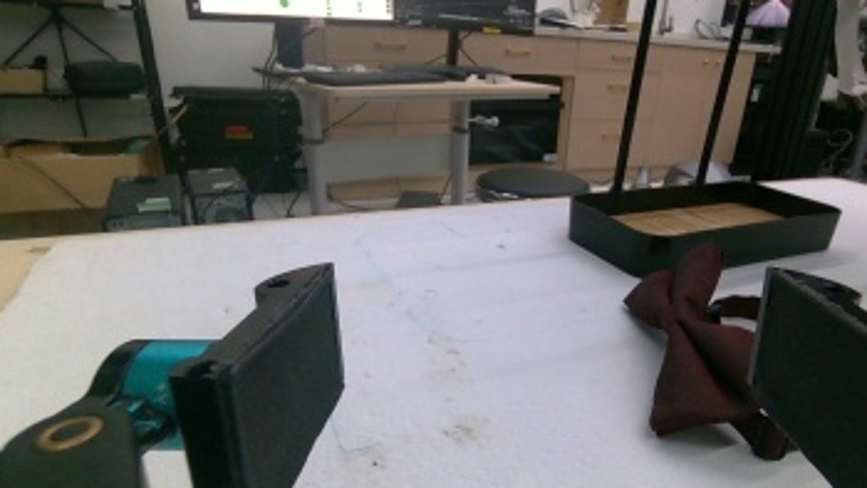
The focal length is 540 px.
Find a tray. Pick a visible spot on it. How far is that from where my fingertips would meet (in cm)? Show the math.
Where the fingertips would meet: pixel (539, 305), depth ≈ 11.4 cm
Tray: pixel (623, 239), depth ≈ 34.5 cm
Forward = object depth - fingertip depth = 34.5 - 11.4 = 23.1 cm
Right of the fingertips ≈ 7.3 cm
Down from the fingertips ≈ -2.7 cm
Total distance = √(forward² + right² + down²) = √(23.1² + 7.3² + (-2.7)²) = 24.4 cm
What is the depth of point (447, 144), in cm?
210.2
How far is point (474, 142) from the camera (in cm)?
284.8
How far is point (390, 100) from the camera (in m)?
1.422
